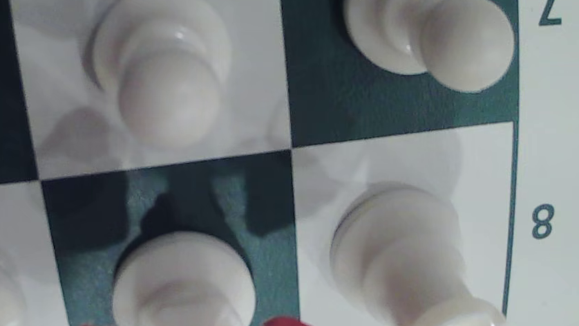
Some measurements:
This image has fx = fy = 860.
From this vantage point, how far off is the spot at pixel <27, 173> in millimetres?
Approximately 121 millimetres.
What depth would a depth sensor at the camera report for the spot at pixel <392, 122> in millimetres?
The spot at pixel <392, 122> sits about 128 millimetres away.
distance camera the spot at pixel <88, 68>
(Unit: millimetres)
Depth: 117 millimetres.
In this picture, how far from the camera is the spot at pixel <487, 205> in millimetres?
I'd say 136 millimetres.
Give me the range from the camera to the spot at pixel <289, 205>. (Unit: millimetres)
Looks like 130 millimetres.
At what distance from the camera does the spot at pixel <73, 297> appear in millimetres?
Its depth is about 130 millimetres.
Estimate depth: the spot at pixel <376, 296>. (Unit: millimetres)
Somewhere near 121 millimetres.
